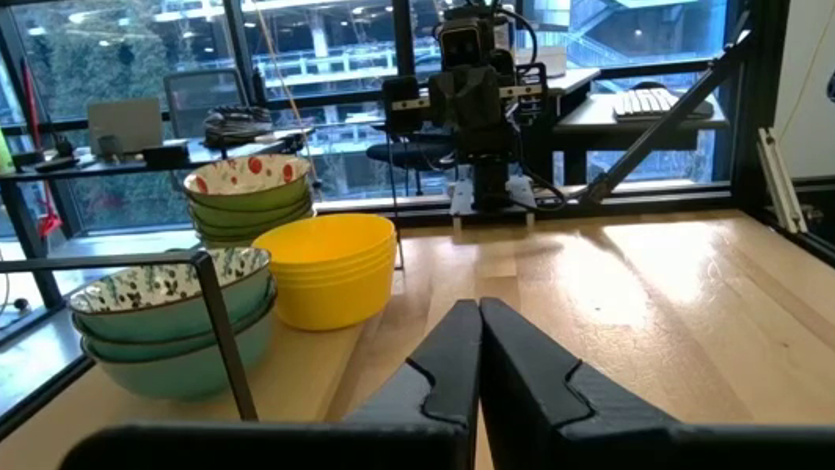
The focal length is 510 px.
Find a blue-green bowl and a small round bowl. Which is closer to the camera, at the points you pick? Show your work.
Blue-green bowl: at (154, 321), depth ≈ 27.1 cm
Small round bowl: at (262, 192), depth ≈ 46.5 cm
Comparison: 27.1 < 46.5
Closer to the camera: blue-green bowl
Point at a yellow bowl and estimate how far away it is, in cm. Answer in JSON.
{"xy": [325, 242], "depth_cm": 45.5}
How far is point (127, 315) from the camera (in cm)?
26.8
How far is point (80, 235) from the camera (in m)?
3.447
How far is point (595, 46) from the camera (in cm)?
310.3
